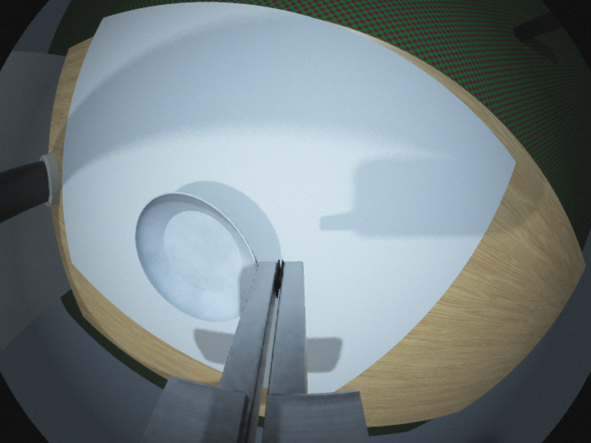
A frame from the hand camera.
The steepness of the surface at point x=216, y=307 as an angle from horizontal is 45°.
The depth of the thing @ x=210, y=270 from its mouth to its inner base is 2.1 centimeters.
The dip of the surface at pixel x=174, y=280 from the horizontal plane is 40°.
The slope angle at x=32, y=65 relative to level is 90°.
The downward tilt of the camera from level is 70°.
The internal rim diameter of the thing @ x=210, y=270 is 11.8 centimeters.
